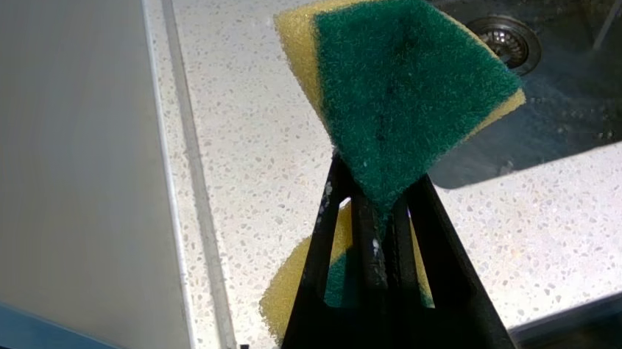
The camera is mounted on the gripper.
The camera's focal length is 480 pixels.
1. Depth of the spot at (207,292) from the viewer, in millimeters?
300 mm
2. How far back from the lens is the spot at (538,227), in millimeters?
312 mm
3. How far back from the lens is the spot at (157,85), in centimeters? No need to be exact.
39 cm
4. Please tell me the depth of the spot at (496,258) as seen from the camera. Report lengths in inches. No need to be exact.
12 in
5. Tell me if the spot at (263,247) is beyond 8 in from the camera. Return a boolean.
True
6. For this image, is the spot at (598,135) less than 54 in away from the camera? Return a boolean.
True
